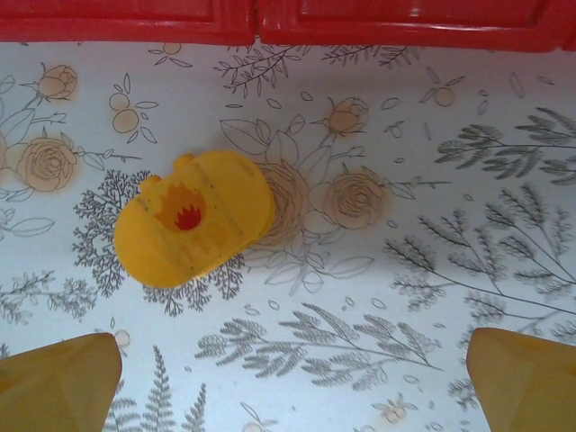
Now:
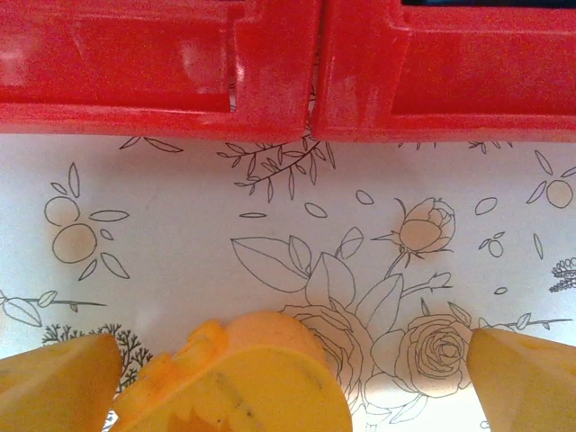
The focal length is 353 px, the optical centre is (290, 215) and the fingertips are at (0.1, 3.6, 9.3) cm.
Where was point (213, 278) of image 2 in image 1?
[207, 144]
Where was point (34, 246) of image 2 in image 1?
[102, 122]
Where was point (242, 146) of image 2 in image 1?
[228, 62]
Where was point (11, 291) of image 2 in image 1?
[88, 148]
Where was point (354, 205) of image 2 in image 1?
[299, 101]
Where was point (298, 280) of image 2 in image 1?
[261, 147]
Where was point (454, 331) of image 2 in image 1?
[366, 185]
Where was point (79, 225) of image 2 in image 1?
[129, 110]
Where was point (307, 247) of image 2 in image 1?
[267, 126]
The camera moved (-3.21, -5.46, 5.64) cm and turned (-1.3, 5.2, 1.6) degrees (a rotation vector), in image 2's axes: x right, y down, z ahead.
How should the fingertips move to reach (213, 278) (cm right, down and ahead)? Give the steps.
Match in image 1: (207, 144)
Lens distortion: small
Corrected for the turn = (207, 144) rotated by (1.3, -5.2, -1.6) degrees = (170, 137)
Disparity in y = 137 - 278 = -141 px
Pixels from centre = 137 - 215 = -78 px
Depth = (focal length · move down - pixels from centre · move ahead) / disparity = (353 · (-5.46) - (-78) · 5.64) / (-141) = (-1927.38 - (-439.92)) / (-141) = -1487.46 / (-141) = 10.5 cm
Right of the camera = (x - centre x) · depth / focal length = (213 - 290) · 10.5 / 353 = -2.3 cm
Down from the camera = (y - centre y) · depth / focal length = (278 - 215) · 10.5 / 353 = 1.9 cm
Offset = (right, down, depth) - fingertips = (-2.3, 1.9, 10.5) - (0.1, 3.6, 9.3) = (-2.4, -1.7, 1.2) cm
Between the fingers? no
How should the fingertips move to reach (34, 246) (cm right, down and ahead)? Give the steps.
Match in image 1: (102, 122)
Lens distortion: small
Corrected for the turn = (102, 122) rotated by (1.3, -5.2, -1.6) degrees = (54, 114)
Disparity in y = 114 - 246 = -132 px
Pixels from centre = 114 - 215 = -101 px
Depth = (focal length · move down - pixels from centre · move ahead) / disparity = (353 · (-5.46) - (-101) · 5.64) / (-132) = (-1927.38 - (-569.64)) / (-132) = -1357.74 / (-132) = 10.3 cm
Right of the camera = (x - centre x) · depth / focal length = (34 - 290) · 10.3 / 353 = -7.5 cm
Down from the camera = (y - centre y) · depth / focal length = (246 - 215) · 10.3 / 353 = 0.9 cm
Offset = (right, down, depth) - fingertips = (-7.5, 0.9, 10.3) - (0.1, 3.6, 9.3) = (-7.6, -2.7, 1.0) cm
Between the fingers? no
